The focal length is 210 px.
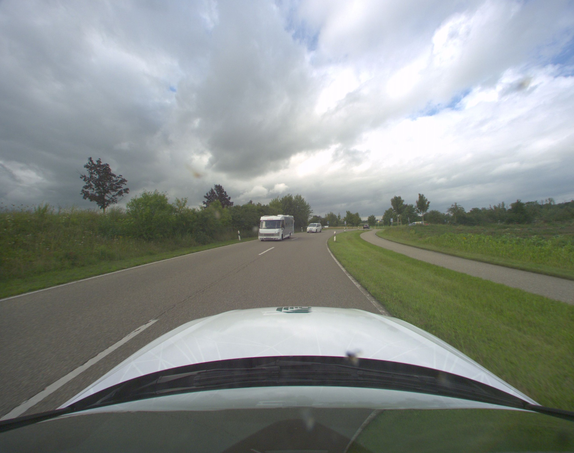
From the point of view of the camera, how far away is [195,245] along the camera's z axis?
16.4 m

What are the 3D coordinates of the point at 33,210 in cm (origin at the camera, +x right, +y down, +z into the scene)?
(-1414, -77, 1181)

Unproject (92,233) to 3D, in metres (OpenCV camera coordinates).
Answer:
(-9.62, 0.37, 10.39)

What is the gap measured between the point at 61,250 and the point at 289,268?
8.91 m

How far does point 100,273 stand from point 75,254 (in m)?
3.09

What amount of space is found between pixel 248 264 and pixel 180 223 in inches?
460

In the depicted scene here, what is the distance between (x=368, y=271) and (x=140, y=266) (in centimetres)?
811

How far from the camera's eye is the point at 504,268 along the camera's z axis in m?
7.70

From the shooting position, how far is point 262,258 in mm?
10171

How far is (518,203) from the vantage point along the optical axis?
52085 millimetres

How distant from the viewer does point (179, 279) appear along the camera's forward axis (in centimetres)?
604

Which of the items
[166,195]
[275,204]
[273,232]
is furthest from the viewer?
[275,204]

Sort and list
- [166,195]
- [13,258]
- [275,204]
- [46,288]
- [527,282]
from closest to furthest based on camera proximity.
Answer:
1. [46,288]
2. [527,282]
3. [13,258]
4. [166,195]
5. [275,204]

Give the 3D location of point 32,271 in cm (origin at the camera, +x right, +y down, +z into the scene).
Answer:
(-829, 146, 690)

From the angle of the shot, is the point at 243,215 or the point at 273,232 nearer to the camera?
the point at 273,232

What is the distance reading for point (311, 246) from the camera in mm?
15495

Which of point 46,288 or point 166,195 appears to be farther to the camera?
point 166,195

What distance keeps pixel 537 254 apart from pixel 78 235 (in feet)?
67.4

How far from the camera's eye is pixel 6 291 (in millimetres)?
4930

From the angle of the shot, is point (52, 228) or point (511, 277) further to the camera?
point (52, 228)

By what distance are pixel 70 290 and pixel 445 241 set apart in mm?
18447

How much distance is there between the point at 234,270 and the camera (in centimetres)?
728

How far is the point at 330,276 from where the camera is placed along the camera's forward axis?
6.41 m
